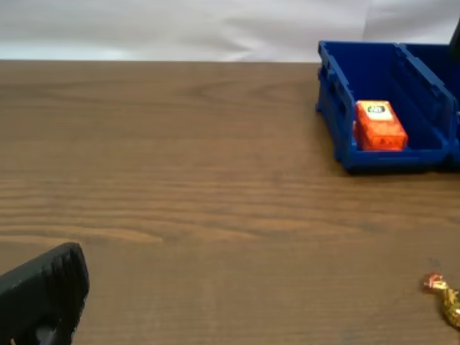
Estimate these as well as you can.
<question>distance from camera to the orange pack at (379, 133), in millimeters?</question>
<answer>389</answer>
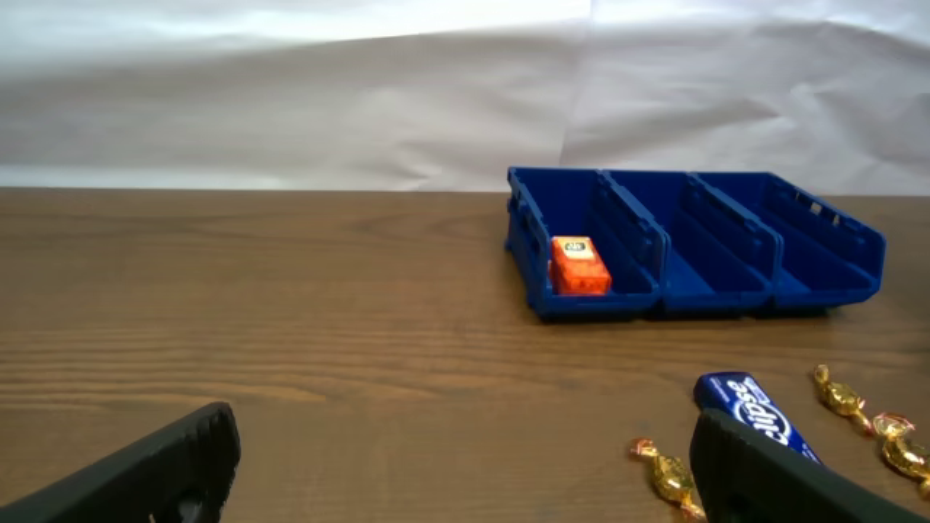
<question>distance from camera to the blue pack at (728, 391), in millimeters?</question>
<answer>312</answer>
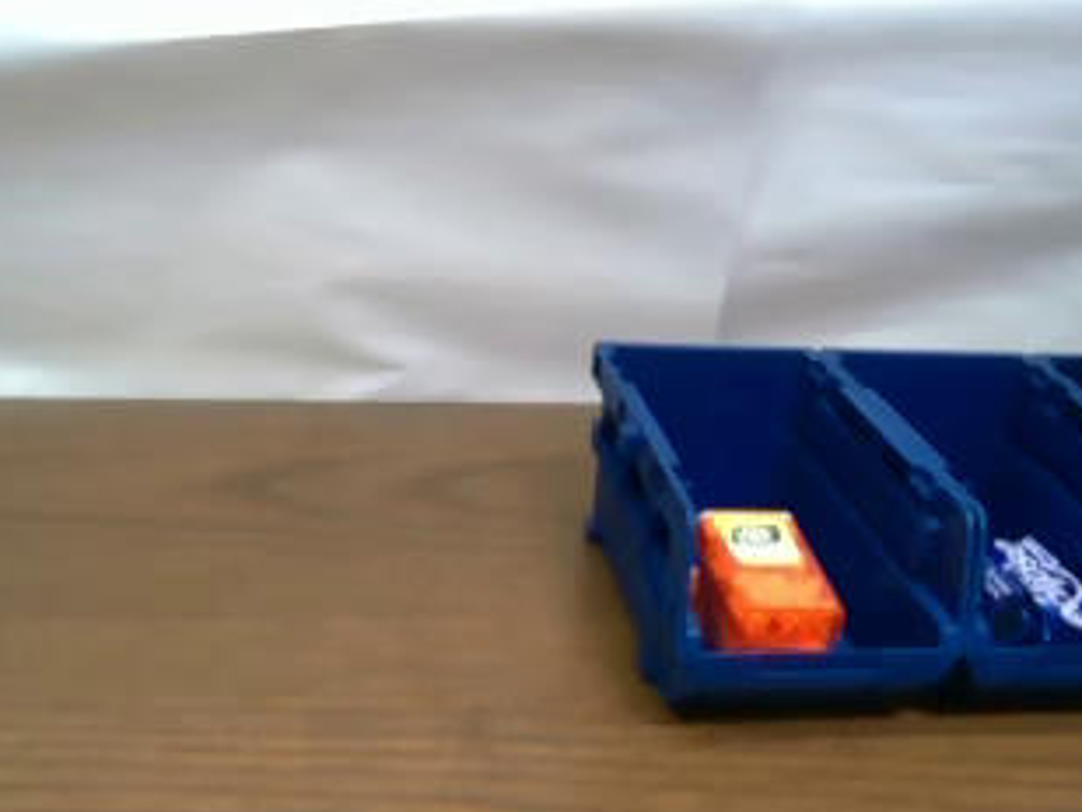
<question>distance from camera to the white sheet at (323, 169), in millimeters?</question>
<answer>555</answer>
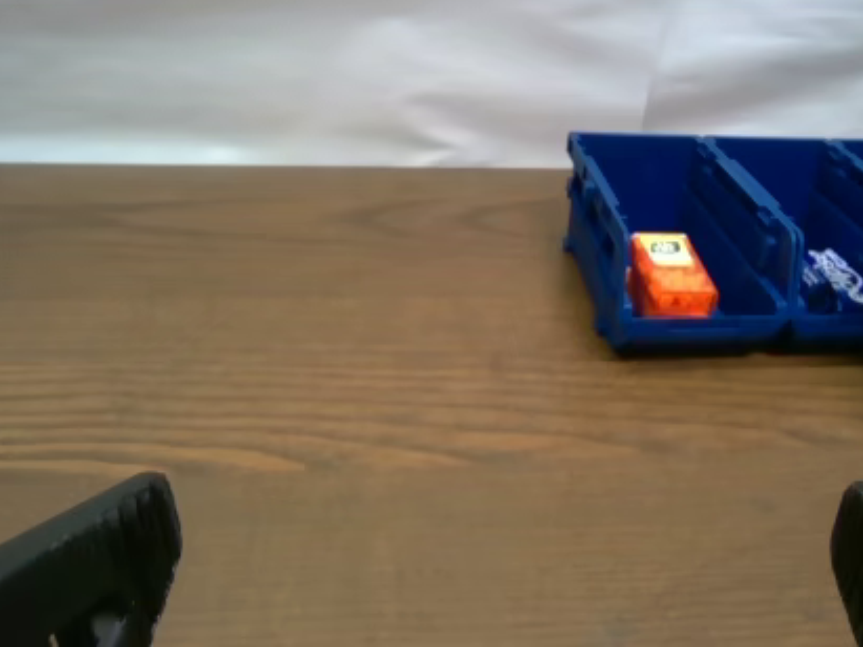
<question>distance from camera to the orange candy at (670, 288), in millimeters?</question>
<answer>389</answer>
